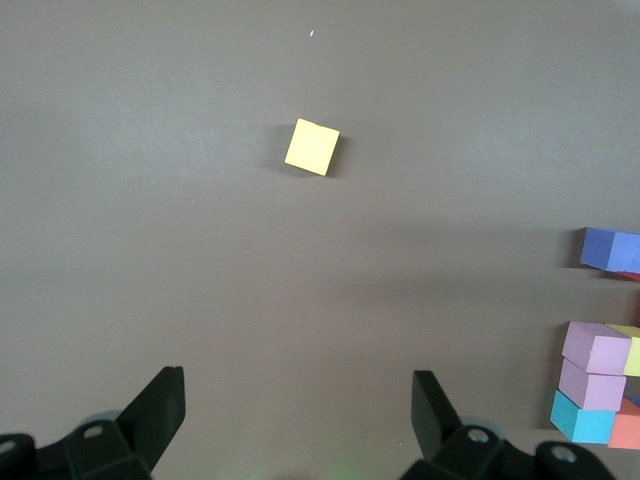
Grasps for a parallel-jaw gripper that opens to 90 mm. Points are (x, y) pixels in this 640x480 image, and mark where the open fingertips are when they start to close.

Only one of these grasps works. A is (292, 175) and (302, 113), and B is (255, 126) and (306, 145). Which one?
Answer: A

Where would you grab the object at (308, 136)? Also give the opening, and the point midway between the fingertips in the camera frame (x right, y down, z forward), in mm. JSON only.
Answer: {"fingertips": [[286, 139], [337, 157]], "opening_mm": 78, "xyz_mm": [-16, -138, 560]}

